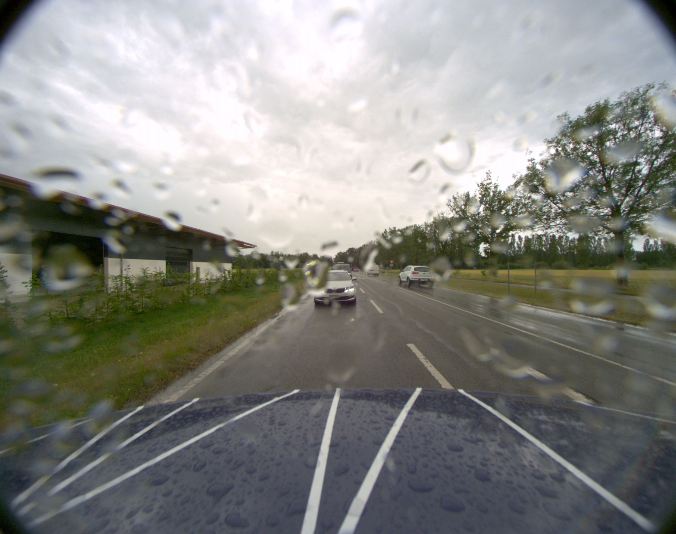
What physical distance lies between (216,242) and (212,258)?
346cm

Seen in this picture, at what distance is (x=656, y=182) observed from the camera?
13.8 metres

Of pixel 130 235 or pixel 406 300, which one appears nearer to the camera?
pixel 406 300

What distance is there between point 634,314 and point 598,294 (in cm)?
818

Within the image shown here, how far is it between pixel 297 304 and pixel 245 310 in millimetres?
2271

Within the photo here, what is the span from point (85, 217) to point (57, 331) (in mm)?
23709

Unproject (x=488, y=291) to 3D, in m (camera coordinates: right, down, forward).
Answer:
(10.17, 1.51, 16.17)

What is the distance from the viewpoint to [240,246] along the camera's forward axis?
52.5 meters

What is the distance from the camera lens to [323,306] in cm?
1008

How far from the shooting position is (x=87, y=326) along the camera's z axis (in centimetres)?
703

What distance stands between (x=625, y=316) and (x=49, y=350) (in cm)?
1700

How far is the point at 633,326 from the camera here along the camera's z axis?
6439mm

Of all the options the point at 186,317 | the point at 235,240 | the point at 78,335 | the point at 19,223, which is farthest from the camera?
the point at 235,240

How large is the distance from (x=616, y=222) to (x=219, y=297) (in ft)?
83.6

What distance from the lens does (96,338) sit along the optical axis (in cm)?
656

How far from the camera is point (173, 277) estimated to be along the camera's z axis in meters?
10.8

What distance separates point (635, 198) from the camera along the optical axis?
15.0m

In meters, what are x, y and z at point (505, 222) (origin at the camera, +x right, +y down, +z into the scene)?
(20.43, -5.80, 29.18)

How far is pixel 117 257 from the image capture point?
2534 centimetres

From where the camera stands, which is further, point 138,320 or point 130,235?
point 130,235

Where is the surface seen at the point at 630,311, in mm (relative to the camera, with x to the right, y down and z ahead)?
(10800, 1570, 8814)

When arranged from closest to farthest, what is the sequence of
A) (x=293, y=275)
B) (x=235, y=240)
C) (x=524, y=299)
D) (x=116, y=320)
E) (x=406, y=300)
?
(x=116, y=320), (x=406, y=300), (x=524, y=299), (x=293, y=275), (x=235, y=240)

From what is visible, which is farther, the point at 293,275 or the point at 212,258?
the point at 212,258
